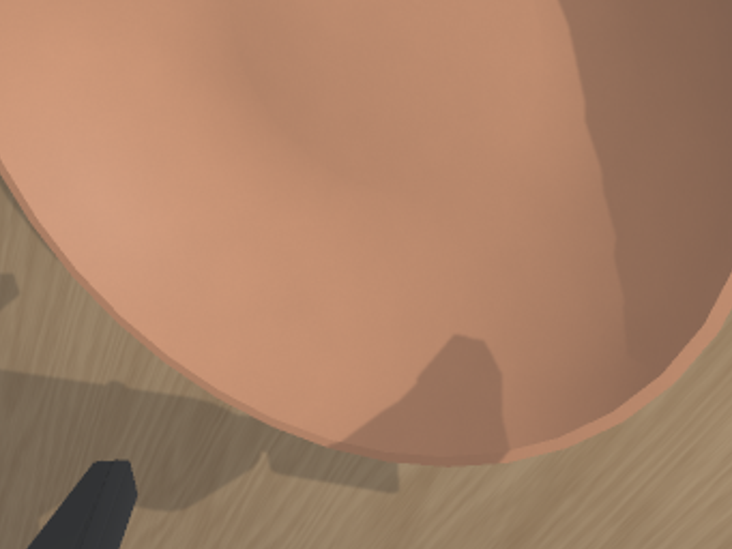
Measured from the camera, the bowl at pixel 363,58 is 9.3 inches away.
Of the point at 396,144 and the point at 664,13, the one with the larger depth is the point at 396,144.
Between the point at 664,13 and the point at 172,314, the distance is 5.7 inches.
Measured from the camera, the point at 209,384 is 10.4 inches away.
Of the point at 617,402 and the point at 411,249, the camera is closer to the point at 617,402.
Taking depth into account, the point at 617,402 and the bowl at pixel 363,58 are 3.7 inches apart.
